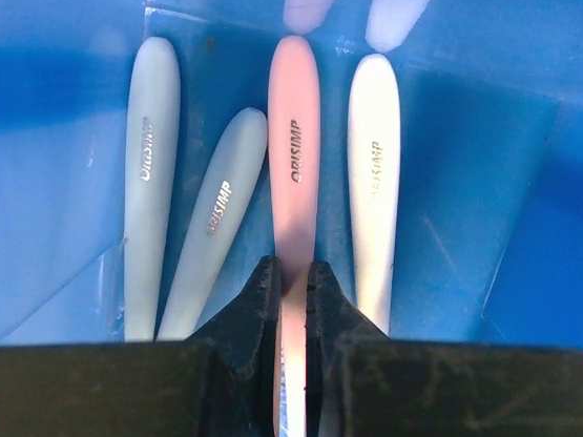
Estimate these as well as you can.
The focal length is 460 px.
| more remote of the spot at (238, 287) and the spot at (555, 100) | spot at (238, 287) |
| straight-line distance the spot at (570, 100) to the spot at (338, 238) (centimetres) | 7.9 |
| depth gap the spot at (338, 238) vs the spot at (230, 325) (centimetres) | 5.7 |
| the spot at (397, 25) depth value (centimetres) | 12.7 |
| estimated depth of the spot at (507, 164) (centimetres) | 13.6 |
